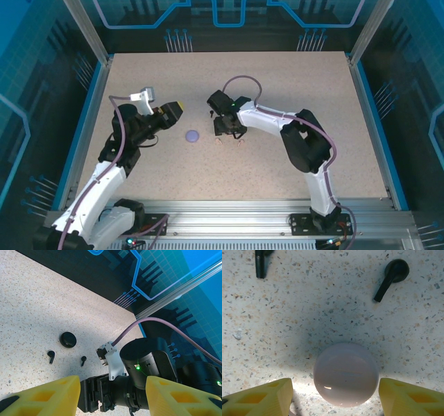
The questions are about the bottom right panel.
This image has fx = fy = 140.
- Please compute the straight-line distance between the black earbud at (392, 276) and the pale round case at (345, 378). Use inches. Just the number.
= 3.1
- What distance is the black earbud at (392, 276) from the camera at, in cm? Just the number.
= 9.5
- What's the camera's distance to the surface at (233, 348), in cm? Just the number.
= 11.8
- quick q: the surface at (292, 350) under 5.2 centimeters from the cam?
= No.
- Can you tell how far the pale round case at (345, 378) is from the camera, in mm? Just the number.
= 96
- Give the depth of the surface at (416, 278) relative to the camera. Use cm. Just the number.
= 10.3
